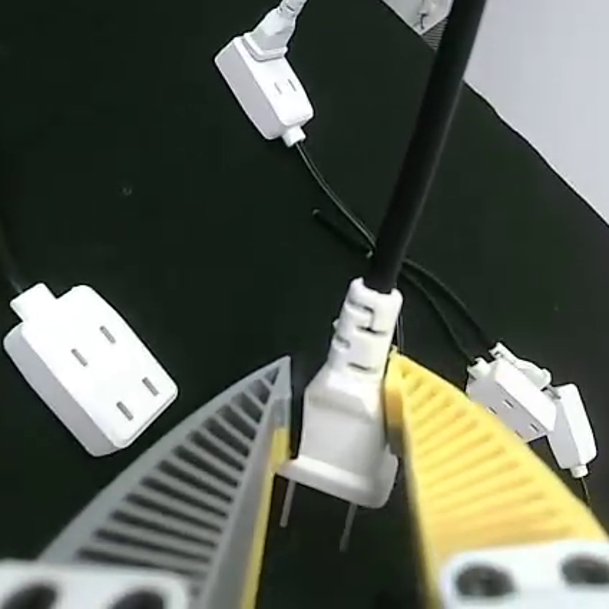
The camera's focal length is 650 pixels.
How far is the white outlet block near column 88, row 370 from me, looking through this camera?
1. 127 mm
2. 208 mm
2
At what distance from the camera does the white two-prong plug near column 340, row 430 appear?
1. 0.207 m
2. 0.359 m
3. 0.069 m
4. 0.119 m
4
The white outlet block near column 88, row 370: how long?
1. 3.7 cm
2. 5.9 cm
2
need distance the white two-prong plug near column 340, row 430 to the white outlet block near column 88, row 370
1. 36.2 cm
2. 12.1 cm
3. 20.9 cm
2
